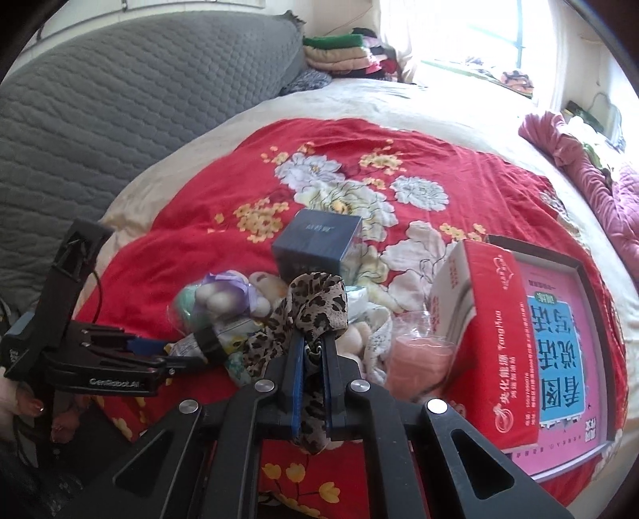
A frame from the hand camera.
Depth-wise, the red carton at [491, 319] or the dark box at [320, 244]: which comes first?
the red carton
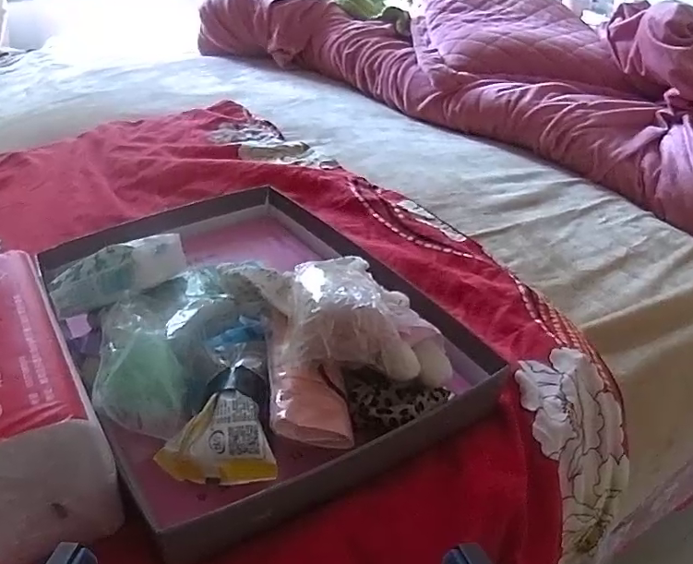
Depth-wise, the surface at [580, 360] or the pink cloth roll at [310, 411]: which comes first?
the pink cloth roll at [310, 411]
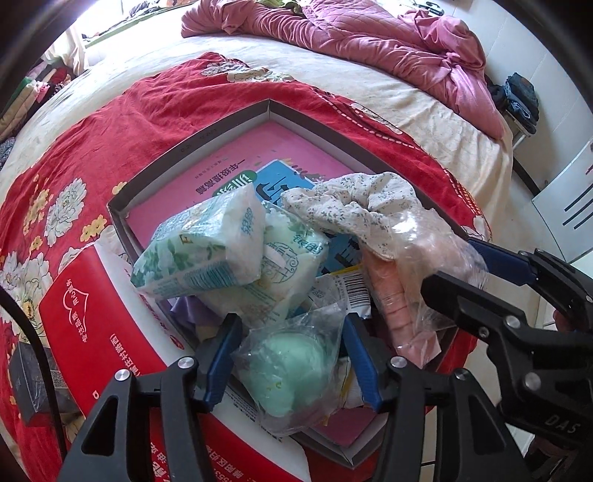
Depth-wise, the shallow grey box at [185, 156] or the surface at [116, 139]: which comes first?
the shallow grey box at [185, 156]
